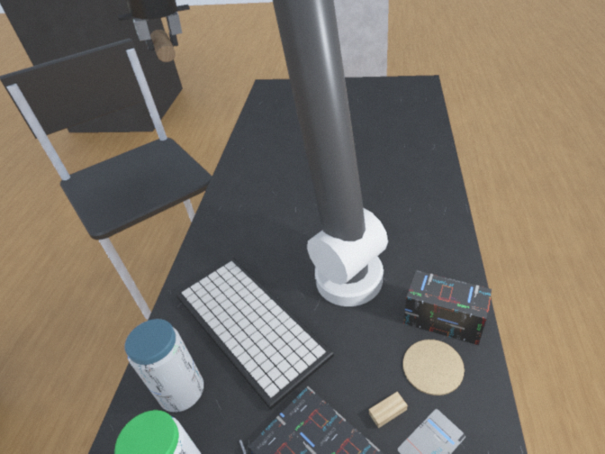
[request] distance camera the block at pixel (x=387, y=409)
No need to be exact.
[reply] 25 inches
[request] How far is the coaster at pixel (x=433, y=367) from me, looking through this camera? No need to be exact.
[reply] 27 inches
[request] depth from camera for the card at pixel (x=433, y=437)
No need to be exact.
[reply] 24 inches
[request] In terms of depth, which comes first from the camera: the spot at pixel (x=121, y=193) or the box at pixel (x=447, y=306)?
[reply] the box at pixel (x=447, y=306)
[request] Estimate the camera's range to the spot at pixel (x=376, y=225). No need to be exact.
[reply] 30 inches
